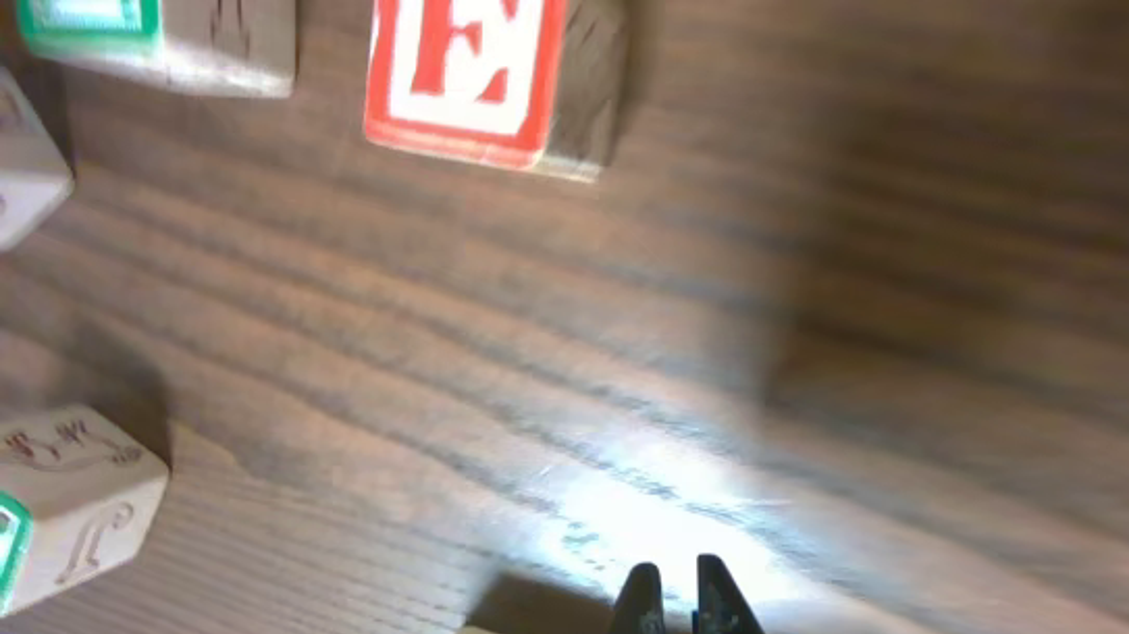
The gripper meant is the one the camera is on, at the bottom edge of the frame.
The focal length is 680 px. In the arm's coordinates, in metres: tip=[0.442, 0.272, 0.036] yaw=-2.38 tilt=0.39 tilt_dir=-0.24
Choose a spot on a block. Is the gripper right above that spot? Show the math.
Block: pixel (80, 474)
Where the gripper would land: (703, 526)
Offset right in the picture ≈ -0.135 m
Offset up in the picture ≈ 0.007 m
Picture right, in the arm's axes = (cos(yaw), sin(yaw)) = (cos(-2.38), sin(-2.38)) = (-0.724, -0.690)
Picture up, in the arm's axes = (-sin(yaw), cos(yaw)) = (0.690, -0.724)
Move = offset right × picture right + offset up × picture up = -0.135 × (-0.724, -0.690) + 0.007 × (0.690, -0.724) = (0.103, 0.088) m
New position = tip + move = (0.442, 0.272) + (0.103, 0.088) = (0.545, 0.360) m
Distance to move = √(0.103² + 0.088²) = 0.135 m
Lined up (within 0.02 m)? 0.135 ≥ 0.02, so no
